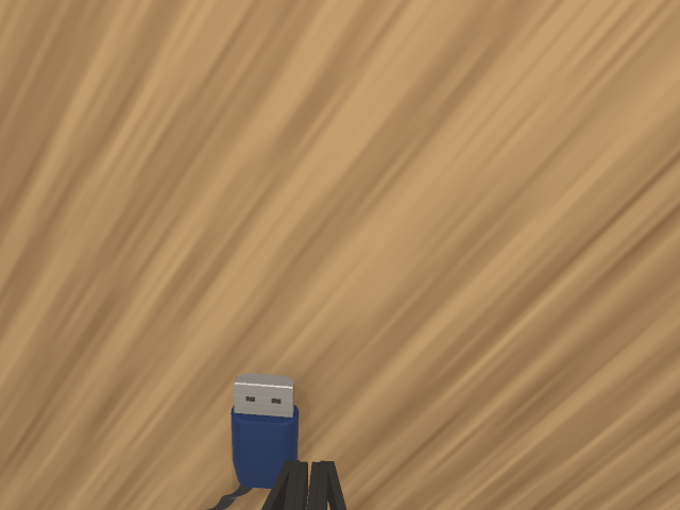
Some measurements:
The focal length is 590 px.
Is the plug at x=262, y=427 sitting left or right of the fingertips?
left
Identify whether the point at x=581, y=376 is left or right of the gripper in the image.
right
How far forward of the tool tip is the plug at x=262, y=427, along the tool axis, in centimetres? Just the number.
0.7
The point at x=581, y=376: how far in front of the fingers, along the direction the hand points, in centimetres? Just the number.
1.5
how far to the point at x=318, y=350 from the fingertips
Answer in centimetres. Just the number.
2.9
